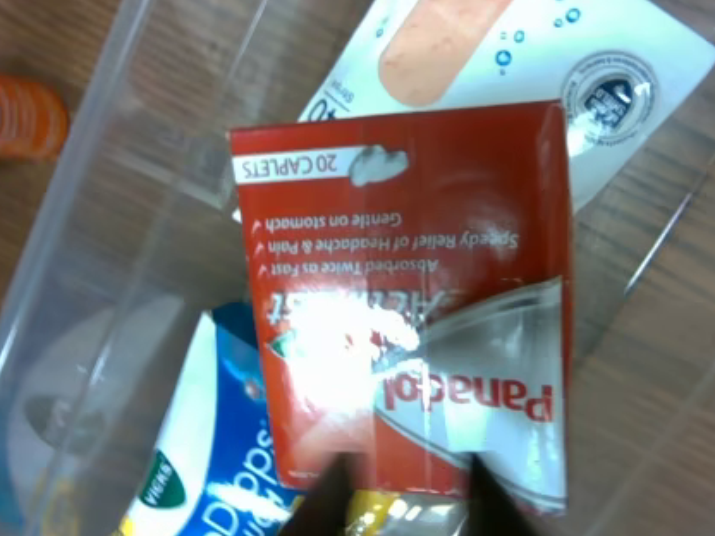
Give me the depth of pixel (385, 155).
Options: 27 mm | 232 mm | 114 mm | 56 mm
114 mm
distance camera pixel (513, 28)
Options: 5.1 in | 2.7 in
5.1 in
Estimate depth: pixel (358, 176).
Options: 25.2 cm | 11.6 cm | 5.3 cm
11.6 cm
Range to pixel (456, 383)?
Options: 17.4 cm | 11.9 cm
11.9 cm
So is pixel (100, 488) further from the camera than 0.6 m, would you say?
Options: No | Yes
No
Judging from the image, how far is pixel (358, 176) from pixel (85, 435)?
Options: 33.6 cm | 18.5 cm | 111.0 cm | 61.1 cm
18.5 cm
